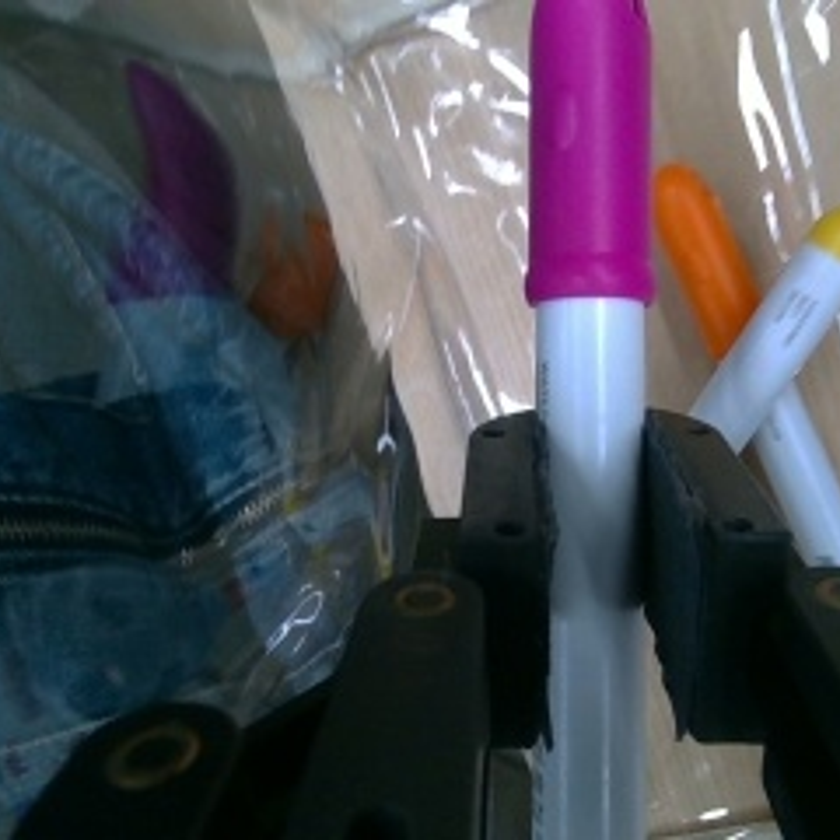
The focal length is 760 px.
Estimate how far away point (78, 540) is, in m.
0.201
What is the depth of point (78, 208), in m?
0.268
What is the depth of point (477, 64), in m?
0.191
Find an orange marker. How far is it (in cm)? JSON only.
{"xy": [701, 239], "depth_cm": 17.8}
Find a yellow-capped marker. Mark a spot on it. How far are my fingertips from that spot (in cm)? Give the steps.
Where the fingertips would meet: at (583, 464), depth ≈ 11.2 cm
Yellow-capped marker: at (806, 306), depth ≈ 16.1 cm
Forward = object depth - fingertip depth = 16.1 - 11.2 = 4.9 cm
Right of the fingertips ≈ 5.1 cm
Down from the fingertips ≈ -3.1 cm
Straight-line distance = sqrt(forward^2 + right^2 + down^2) = sqrt(4.9^2 + 5.1^2 + (-3.1)^2) = 7.7 cm
